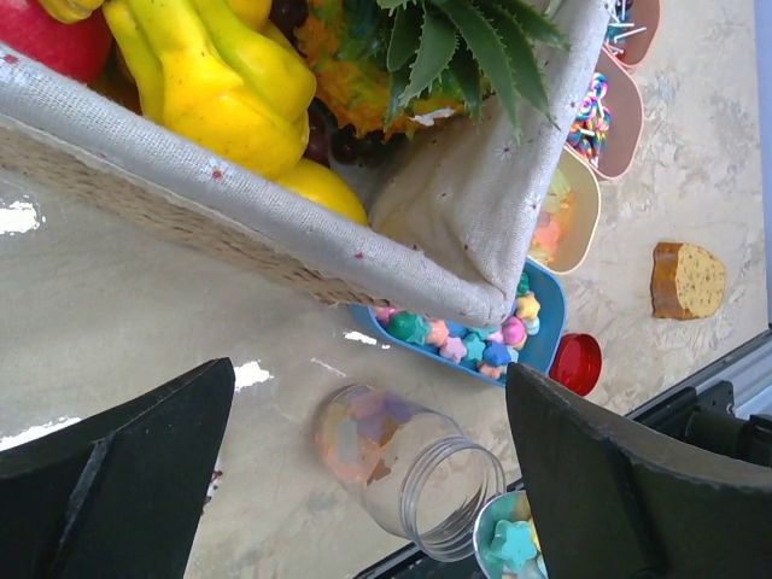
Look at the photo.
Q1. To drag the blue oblong plastic tray seen at (537, 355) toward the centre of the photo, which way should it be pulled, right or left? Format: JSON
A1. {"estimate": "left"}

Q2. Would rotating the camera to the left push the blue oblong plastic tray seen at (537, 355) further from the centre of view? Format: JSON
A2. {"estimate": "yes"}

